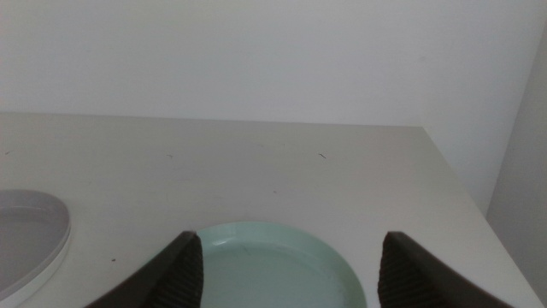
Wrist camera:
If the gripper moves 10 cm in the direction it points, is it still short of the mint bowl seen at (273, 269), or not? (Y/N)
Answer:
Y.
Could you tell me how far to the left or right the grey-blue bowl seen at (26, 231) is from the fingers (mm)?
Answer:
253 mm to the left.
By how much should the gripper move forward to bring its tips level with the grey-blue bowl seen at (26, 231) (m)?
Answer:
About 0.234 m.
